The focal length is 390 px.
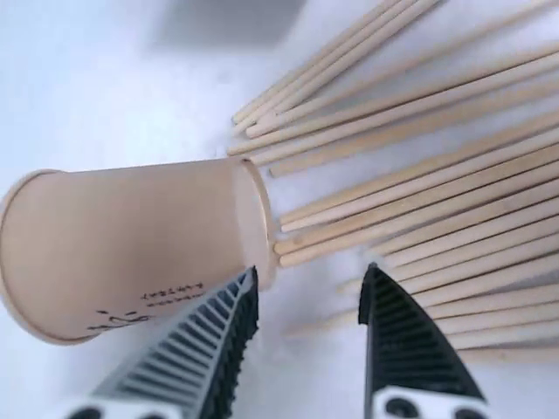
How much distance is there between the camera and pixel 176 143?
8.54 inches

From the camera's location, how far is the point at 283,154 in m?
0.183

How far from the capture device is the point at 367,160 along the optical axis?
16.8 centimetres

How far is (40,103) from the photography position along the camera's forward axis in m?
0.279

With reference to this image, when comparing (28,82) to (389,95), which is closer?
(389,95)

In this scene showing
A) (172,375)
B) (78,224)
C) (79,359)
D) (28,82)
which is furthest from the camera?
(28,82)

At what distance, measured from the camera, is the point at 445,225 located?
0.150 meters

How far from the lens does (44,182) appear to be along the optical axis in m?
0.149

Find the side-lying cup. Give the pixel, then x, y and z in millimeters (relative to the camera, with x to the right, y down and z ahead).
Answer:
(132,245), at (-51, 12, 136)

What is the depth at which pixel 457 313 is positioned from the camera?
0.466 ft

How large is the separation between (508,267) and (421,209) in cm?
3.6

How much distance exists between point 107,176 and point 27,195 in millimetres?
29

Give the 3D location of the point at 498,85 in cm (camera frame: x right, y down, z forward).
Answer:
(8.4, -4.9, 15.3)

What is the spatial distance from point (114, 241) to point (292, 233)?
0.072m

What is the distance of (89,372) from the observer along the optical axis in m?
0.200

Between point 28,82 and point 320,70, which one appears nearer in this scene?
point 320,70

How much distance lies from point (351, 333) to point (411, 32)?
0.427ft

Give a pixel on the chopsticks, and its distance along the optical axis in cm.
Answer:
(419,201), 15.3 cm

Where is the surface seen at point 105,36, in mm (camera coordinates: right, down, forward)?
(-115, -115, 261)
